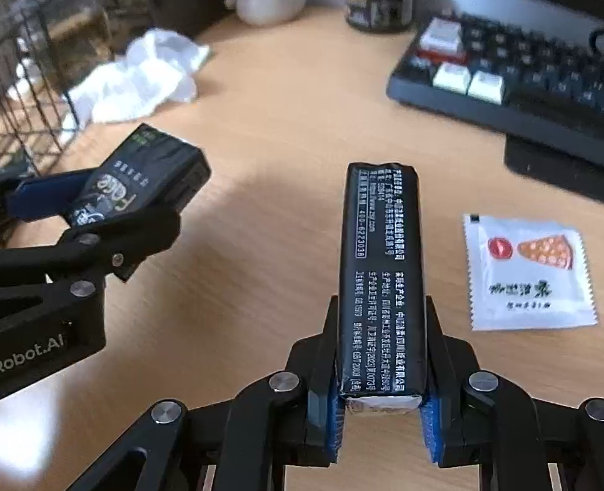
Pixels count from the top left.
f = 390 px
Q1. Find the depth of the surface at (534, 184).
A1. 189 mm

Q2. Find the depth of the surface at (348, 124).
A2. 236 mm

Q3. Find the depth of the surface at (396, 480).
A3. 126 mm

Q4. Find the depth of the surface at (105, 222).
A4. 124 mm

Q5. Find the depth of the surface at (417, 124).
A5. 228 mm

